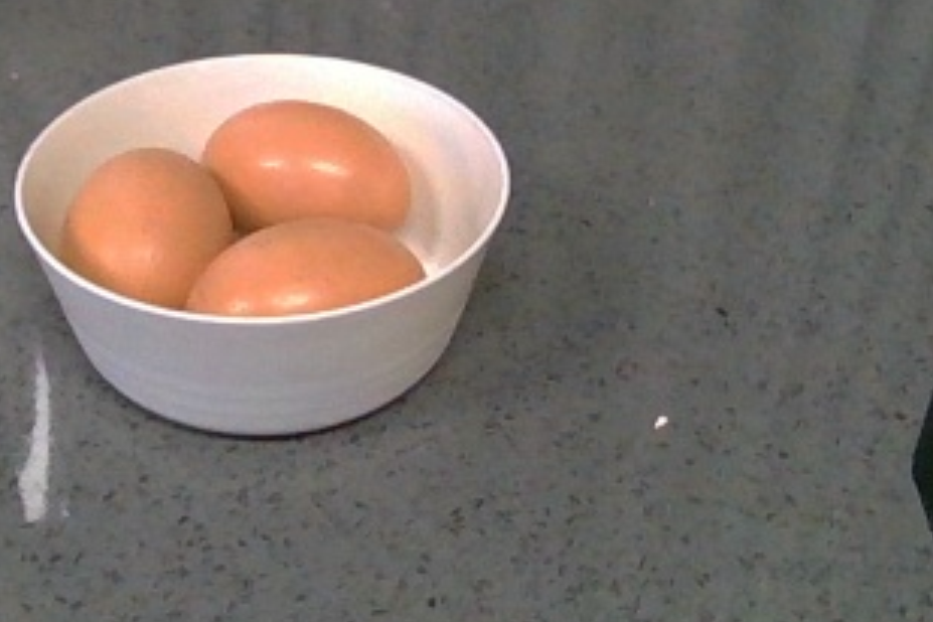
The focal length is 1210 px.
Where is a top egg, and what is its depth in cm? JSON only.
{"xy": [285, 158], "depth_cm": 31.0}
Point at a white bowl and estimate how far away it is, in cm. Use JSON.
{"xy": [224, 372], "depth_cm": 25.6}
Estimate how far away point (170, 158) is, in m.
0.308
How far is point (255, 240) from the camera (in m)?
0.274
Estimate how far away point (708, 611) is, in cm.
23.8
